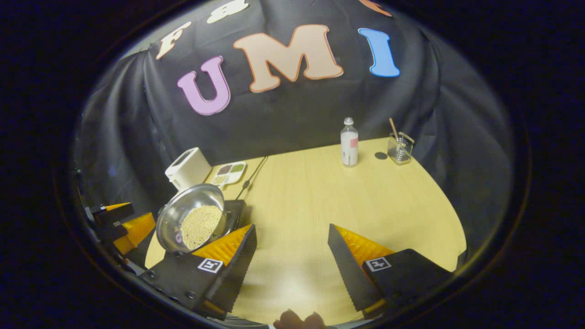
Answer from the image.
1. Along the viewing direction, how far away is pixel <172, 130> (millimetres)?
About 575 mm.
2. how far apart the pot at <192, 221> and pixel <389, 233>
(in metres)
0.572 m
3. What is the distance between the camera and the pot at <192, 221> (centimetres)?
Around 35.6 cm.
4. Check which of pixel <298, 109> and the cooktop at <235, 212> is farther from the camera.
Pixel <298, 109> is the farther one.
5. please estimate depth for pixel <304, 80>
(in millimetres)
Its depth is about 467 mm.
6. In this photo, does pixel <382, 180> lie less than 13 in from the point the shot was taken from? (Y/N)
N
